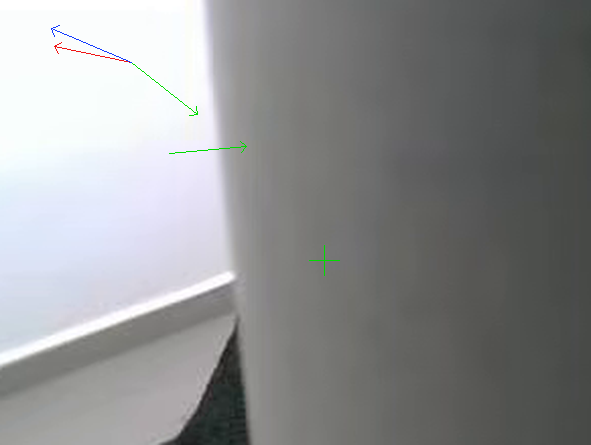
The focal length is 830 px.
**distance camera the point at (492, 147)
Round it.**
4 cm

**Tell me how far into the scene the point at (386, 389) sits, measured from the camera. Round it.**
5 cm

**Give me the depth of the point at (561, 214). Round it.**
4 cm

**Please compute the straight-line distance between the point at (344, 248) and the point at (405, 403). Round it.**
1 cm

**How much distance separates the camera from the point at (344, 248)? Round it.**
5 cm

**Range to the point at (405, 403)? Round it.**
5 cm

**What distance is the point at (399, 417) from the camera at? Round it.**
5 cm

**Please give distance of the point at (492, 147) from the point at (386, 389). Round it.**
2 cm

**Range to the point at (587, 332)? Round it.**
5 cm

